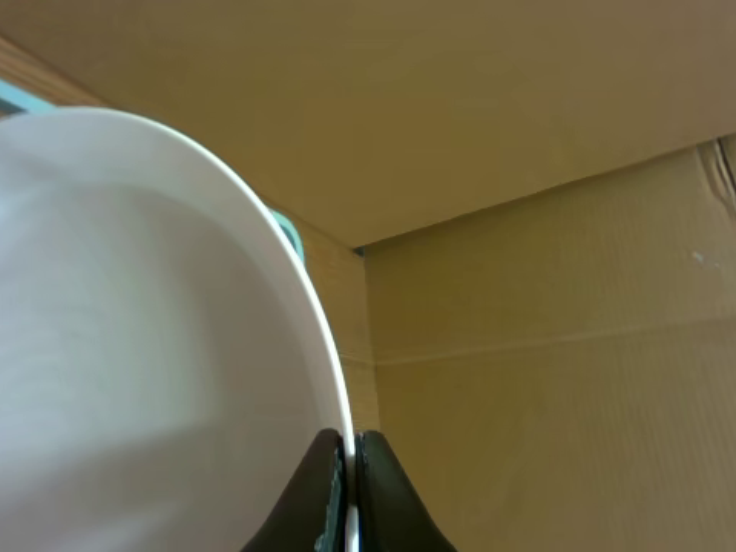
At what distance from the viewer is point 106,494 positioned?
117 millimetres

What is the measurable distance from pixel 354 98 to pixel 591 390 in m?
0.40

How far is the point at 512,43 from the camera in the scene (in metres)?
0.38

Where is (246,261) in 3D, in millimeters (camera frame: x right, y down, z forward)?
(-30, -4, 122)

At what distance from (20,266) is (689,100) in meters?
0.52

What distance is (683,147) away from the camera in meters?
0.53

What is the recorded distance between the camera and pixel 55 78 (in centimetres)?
34.5

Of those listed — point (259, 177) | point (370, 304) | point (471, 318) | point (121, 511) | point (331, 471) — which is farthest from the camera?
point (370, 304)

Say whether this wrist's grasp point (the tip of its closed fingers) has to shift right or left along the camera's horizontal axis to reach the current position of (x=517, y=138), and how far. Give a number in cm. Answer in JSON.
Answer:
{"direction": "right", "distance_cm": 15.0}

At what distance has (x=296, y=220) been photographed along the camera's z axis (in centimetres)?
61.5

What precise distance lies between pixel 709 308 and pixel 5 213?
0.59 metres

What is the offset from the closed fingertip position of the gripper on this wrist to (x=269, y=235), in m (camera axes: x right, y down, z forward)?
(-0.020, -0.044, 0.024)

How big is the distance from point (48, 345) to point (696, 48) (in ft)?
1.55

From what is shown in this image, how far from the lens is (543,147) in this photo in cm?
50.8

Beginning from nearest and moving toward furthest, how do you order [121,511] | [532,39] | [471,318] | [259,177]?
[121,511]
[532,39]
[259,177]
[471,318]

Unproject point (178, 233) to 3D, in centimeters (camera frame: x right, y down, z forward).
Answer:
(-5.0, -1.1, 12.8)

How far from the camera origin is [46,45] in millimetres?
338

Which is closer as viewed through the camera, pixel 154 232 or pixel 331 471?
pixel 331 471

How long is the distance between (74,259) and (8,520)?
67mm

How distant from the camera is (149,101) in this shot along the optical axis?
1.314 feet

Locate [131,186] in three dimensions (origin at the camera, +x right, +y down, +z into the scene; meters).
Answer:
(-0.065, -0.025, 0.133)

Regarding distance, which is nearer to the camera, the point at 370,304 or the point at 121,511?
the point at 121,511

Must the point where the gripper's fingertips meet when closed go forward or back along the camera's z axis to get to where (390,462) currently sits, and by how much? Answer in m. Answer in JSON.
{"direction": "back", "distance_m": 0.018}

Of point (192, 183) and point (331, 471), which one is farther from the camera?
point (192, 183)

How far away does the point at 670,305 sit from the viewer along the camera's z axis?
1.764 ft

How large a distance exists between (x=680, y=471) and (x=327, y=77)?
0.50 metres

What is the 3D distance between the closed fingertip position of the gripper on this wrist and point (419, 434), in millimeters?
587
